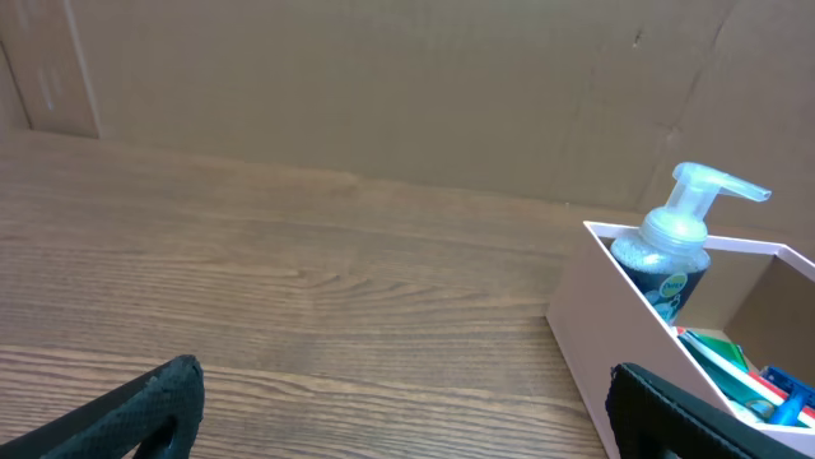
Prompt: distance gripper fingertips→the box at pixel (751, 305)? Tell me briefly.
Response: About 40.2 centimeters.

Prompt: distance gripper fingertips→the bottle? Tell me briefly.
Response: About 27.4 centimeters.

